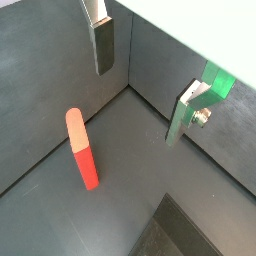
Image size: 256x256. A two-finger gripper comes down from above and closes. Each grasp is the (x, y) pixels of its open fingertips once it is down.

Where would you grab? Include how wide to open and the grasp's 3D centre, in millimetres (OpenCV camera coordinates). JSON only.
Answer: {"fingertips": [[66, 149], [94, 136]], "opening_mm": 46, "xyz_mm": [-71, 17, 252]}

